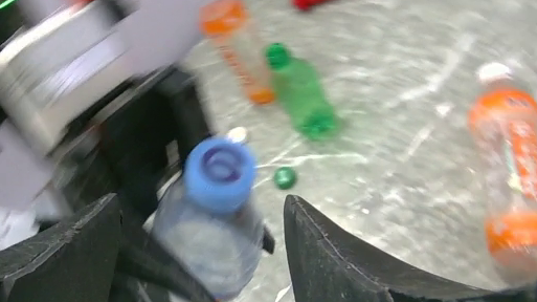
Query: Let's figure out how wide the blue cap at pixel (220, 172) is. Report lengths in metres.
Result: about 0.030 meters
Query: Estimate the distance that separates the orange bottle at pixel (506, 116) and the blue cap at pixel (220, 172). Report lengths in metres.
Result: about 0.361 meters
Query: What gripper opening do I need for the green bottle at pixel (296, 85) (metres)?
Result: about 0.055 meters
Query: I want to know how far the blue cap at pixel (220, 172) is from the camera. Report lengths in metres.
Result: about 0.182 meters
